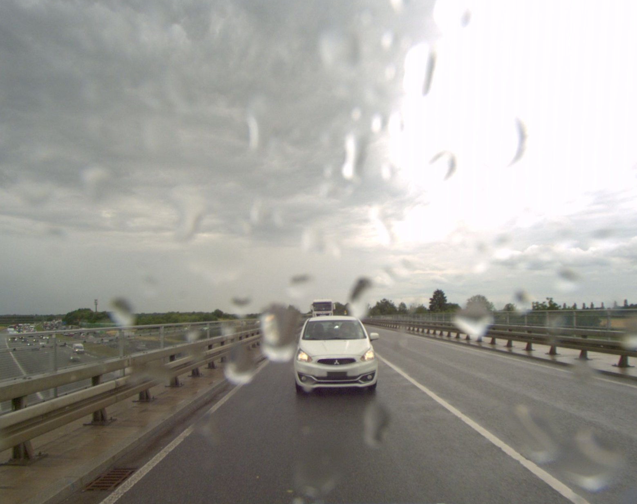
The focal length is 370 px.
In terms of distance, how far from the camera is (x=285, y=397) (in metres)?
7.05

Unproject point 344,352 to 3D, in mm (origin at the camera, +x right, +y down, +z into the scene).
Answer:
(520, 2008, 7260)

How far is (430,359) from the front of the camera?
1209 cm

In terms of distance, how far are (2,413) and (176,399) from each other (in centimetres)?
372

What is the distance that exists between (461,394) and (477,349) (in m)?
8.50

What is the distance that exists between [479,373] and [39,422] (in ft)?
29.7

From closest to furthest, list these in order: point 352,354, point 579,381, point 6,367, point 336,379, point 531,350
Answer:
point 6,367, point 336,379, point 352,354, point 579,381, point 531,350

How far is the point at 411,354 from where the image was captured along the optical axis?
13.7 metres

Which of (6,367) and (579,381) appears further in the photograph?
(579,381)

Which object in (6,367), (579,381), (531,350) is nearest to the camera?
(6,367)

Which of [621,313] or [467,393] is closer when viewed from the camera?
[467,393]

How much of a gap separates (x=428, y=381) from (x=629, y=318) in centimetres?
874

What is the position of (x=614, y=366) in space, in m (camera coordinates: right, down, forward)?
(7.56, 2.90, 9.18)

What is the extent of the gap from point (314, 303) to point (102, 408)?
39.8 meters

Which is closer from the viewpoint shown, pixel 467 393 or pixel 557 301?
pixel 467 393

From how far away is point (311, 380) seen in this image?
6.46 metres

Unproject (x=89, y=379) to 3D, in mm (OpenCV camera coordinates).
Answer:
(-2991, 1655, 4622)

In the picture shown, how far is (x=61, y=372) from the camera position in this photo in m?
5.55

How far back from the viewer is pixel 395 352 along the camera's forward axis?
47.6 feet

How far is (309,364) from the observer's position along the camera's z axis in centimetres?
727

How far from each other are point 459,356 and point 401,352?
261 centimetres

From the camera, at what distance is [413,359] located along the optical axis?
40.3 ft

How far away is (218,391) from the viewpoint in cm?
768
